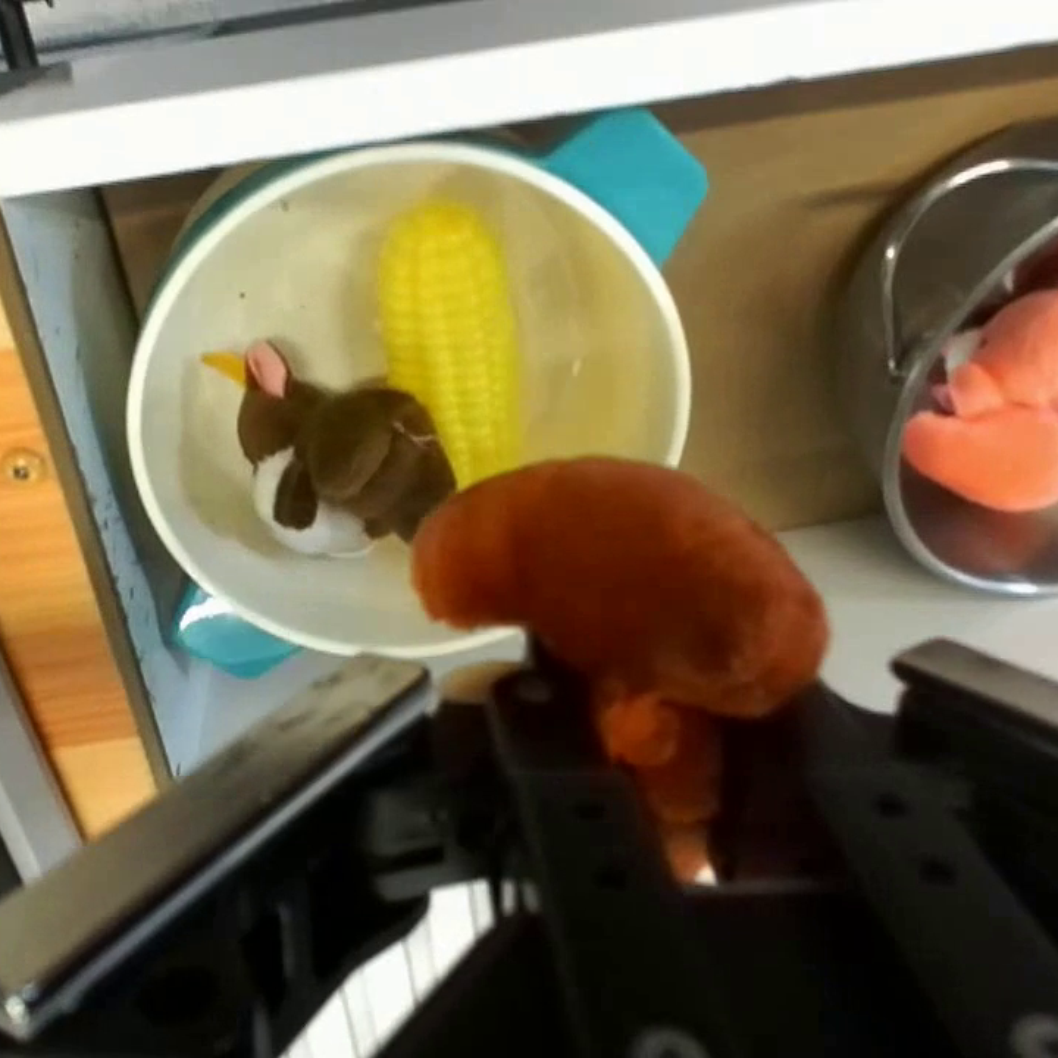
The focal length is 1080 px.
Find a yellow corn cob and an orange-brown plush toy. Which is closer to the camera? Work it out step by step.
Yellow corn cob: pixel (447, 321), depth ≈ 25.4 cm
Orange-brown plush toy: pixel (695, 666), depth ≈ 12.8 cm
Depths: 12.8 < 25.4
Answer: orange-brown plush toy
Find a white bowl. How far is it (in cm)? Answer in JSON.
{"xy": [278, 259], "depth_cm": 26.5}
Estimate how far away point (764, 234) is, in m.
0.280
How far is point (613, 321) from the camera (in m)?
0.247
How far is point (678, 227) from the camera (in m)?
0.217
